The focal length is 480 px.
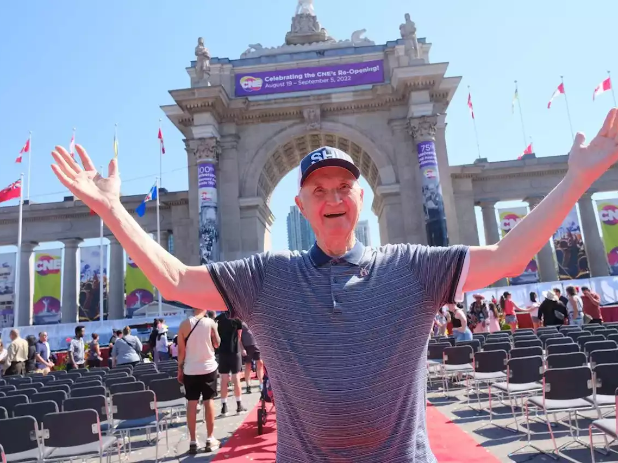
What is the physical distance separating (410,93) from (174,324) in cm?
2024

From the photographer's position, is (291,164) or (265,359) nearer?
(265,359)

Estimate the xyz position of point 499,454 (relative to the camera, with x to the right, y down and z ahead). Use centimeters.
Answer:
(250, 293, 629)

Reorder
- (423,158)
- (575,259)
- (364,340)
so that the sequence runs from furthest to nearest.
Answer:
1. (575,259)
2. (423,158)
3. (364,340)

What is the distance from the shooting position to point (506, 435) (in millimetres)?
7258

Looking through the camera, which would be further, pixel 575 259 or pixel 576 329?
pixel 575 259

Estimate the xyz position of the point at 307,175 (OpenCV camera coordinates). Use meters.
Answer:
(0.00, -0.23, 1.93)

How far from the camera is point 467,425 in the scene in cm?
800

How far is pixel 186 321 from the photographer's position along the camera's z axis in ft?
26.4

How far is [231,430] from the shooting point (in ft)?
29.2

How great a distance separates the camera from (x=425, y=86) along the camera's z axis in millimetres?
30608

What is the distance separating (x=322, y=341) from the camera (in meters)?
1.66

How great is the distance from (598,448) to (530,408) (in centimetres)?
205

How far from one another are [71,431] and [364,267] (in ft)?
18.7

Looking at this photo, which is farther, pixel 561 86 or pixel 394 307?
pixel 561 86

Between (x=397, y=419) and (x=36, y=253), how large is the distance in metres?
40.9

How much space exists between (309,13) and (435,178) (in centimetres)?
1799

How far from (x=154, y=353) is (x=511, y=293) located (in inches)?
704

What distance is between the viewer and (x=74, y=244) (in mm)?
37478

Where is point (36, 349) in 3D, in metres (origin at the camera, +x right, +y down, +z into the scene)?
(-9.62, 4.15, 17.06)

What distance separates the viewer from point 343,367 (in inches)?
64.1

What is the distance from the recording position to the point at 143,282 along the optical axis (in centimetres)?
3673

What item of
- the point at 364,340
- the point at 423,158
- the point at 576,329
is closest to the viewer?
the point at 364,340
